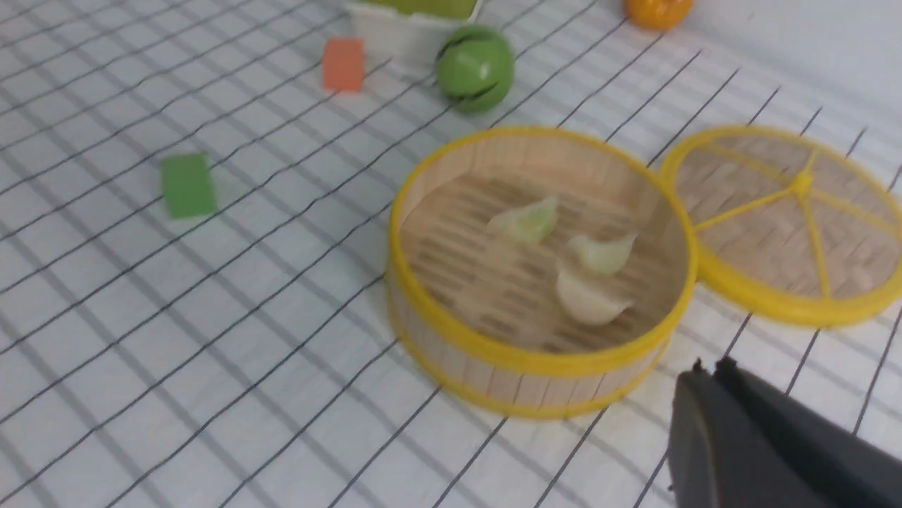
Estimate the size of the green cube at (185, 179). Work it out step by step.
Actual size ≈ 5.2 cm
Edge pixels: (181, 155), (192, 216)
Size in the image = sqrt((192 - 181)^2 + (216 - 155)^2) = 62 px
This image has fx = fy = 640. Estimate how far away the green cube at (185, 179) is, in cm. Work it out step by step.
Distance = focal length * actual size / size in the image = 640 * 5.2 / 62 = 53.7 cm
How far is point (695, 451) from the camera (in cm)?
8.8
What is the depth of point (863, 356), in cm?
48.8
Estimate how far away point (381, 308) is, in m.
0.482
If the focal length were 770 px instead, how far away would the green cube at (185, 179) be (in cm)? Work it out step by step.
Distance = focal length * actual size / size in the image = 770 * 5.2 / 62 = 64.6 cm
